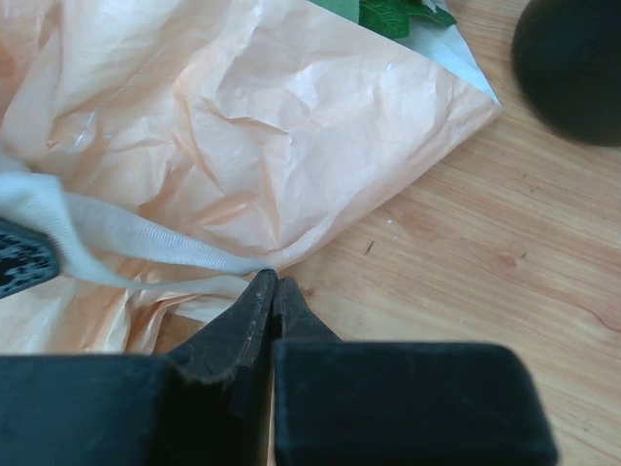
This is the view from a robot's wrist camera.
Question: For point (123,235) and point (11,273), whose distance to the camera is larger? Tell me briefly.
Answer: Farther: point (123,235)

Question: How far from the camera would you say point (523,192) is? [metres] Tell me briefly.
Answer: About 0.224 m from the camera.

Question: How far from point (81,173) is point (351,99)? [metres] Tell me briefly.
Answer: Best guess: 0.109 m.

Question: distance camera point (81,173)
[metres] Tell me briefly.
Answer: Close to 0.157 m.

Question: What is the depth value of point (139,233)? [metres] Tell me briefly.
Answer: Its depth is about 0.145 m.

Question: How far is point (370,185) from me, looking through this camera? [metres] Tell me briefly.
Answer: Approximately 0.170 m.

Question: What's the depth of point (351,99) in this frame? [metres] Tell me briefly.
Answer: Close to 0.164 m.

